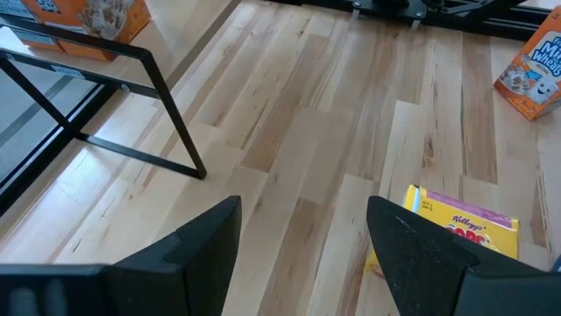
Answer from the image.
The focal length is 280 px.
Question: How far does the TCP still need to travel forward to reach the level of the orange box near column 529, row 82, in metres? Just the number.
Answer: 0.291

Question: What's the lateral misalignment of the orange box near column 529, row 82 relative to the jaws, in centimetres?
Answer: right by 31.7

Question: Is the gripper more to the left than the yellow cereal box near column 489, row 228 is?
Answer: yes

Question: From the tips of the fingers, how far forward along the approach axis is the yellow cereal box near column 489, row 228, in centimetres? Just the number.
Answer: 6.0

